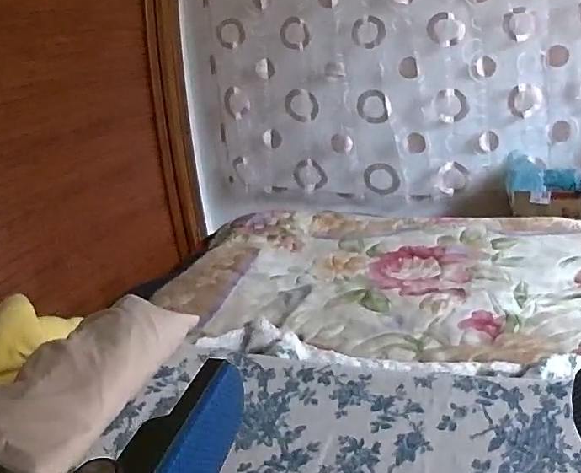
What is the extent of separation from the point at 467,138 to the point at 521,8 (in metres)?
0.593

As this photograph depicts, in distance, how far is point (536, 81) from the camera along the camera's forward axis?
188.0 centimetres

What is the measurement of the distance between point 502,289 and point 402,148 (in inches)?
47.18

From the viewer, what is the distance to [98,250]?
113.2 centimetres

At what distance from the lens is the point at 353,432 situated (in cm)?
39.4

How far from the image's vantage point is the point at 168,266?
4.558 feet

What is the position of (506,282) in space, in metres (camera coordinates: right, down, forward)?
(0.482, 0.104, 1.104)

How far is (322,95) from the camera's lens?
2.197 meters

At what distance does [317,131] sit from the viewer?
2.261 metres

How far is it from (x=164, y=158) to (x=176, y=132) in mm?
91

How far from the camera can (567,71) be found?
1.819 metres

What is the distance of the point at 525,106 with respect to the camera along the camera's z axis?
75.94 inches

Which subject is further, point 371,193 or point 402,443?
point 371,193

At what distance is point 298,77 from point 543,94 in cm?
103.8

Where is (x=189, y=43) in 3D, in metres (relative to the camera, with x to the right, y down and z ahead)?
(-0.499, -0.881, 2.303)

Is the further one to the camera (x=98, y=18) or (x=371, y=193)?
(x=371, y=193)

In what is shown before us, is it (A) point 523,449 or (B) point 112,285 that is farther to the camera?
(B) point 112,285

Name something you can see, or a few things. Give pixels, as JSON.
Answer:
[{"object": "beige pillow", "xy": [67, 391]}]
